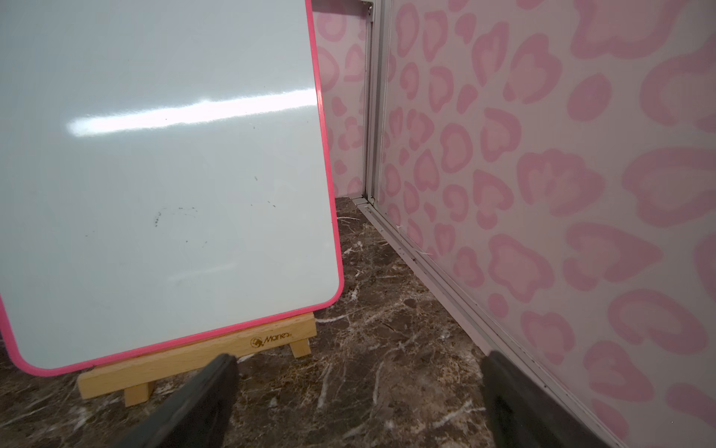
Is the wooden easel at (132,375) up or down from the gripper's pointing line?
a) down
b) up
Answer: a) down
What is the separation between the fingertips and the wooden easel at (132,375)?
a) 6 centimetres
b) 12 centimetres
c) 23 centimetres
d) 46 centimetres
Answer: c) 23 centimetres
